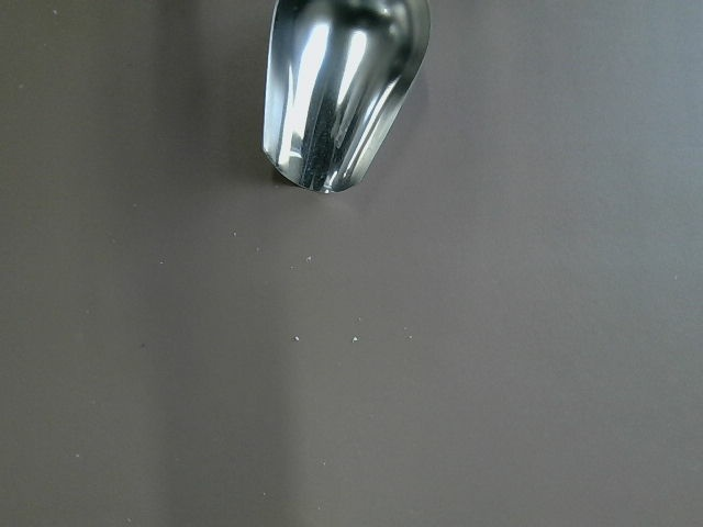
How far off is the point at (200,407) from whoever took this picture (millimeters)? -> 349 mm
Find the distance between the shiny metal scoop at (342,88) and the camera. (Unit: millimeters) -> 323 mm
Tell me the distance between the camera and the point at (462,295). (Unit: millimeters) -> 346 mm
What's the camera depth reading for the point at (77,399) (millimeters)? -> 350 mm
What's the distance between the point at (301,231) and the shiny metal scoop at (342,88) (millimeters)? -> 97 mm
